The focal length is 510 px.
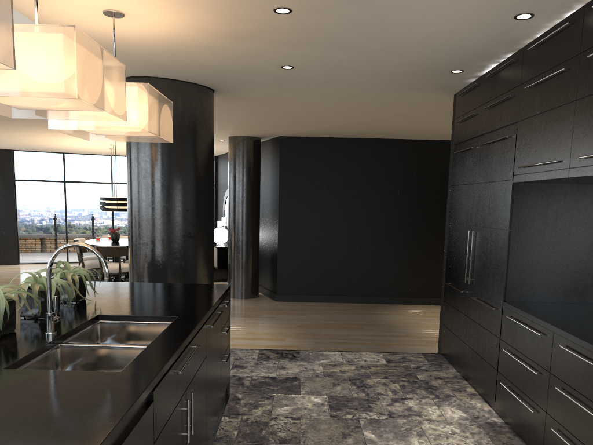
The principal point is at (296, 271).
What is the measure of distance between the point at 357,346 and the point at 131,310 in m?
3.71

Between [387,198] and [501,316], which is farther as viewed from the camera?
[387,198]

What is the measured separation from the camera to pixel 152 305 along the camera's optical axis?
2.98 meters

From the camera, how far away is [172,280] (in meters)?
4.78

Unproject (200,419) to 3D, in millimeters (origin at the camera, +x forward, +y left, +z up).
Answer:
(2657, 501, -767)

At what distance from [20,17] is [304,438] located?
397 centimetres

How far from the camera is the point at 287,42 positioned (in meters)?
3.40

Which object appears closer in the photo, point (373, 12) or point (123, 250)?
point (373, 12)

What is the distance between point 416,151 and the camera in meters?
8.34

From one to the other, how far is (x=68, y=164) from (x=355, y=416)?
11.5m

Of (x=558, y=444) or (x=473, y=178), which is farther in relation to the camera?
(x=473, y=178)

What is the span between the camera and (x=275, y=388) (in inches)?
159

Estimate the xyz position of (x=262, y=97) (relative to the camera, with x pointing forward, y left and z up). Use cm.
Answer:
(526, 35, 179)

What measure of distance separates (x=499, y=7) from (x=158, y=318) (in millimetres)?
2451

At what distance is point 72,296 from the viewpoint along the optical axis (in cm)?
284

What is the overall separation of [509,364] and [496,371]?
9.5 inches

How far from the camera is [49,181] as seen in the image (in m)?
12.5

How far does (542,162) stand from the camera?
2984 mm

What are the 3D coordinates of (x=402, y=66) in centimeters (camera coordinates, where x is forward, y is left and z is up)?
(395, -82, 158)

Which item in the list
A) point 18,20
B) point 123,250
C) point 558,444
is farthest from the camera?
point 123,250

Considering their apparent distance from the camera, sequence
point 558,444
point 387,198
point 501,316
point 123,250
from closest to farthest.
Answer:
point 558,444 → point 501,316 → point 387,198 → point 123,250

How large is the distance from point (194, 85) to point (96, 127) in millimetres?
2140

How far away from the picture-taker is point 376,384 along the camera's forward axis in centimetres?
418
